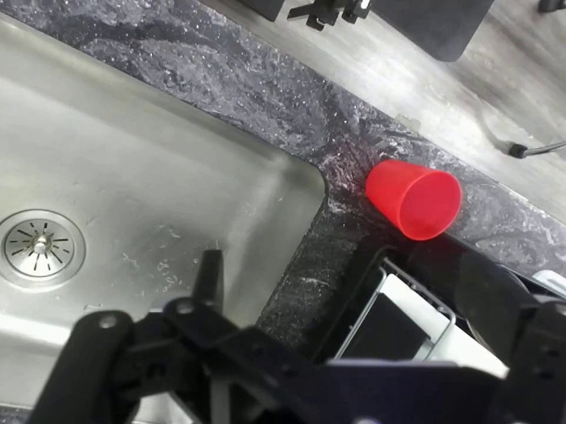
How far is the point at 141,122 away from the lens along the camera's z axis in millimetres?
552

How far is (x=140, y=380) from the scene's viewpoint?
0.110 metres

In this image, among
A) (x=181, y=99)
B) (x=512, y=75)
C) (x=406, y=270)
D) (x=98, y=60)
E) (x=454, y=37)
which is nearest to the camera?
(x=98, y=60)

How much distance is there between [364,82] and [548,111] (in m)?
0.768

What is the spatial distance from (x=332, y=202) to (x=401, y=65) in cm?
106.0

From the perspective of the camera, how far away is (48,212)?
0.559 meters

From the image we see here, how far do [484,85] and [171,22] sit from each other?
4.643 ft

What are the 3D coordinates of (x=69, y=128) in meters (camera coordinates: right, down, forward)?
(-0.266, -0.105, 0.528)

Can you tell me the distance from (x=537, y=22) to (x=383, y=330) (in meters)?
1.501

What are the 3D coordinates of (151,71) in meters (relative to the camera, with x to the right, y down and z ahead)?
(-0.123, -0.132, 0.400)

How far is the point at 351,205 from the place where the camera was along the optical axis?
52.9cm

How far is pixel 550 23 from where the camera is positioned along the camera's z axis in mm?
1538

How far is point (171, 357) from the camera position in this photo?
112mm

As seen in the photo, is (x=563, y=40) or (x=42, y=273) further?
(x=563, y=40)

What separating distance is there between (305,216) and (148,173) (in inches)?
8.73

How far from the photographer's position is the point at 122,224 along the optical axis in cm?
59.8

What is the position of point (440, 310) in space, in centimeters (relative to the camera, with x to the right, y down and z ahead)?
(15.3, 9.6, 43.0)

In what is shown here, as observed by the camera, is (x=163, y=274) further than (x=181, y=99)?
Yes

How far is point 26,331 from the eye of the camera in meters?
0.594

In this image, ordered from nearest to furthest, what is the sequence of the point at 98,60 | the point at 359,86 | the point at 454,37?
the point at 98,60, the point at 454,37, the point at 359,86

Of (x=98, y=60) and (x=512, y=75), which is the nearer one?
(x=98, y=60)

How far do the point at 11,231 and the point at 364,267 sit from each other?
0.456m

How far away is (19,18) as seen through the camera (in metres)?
0.355
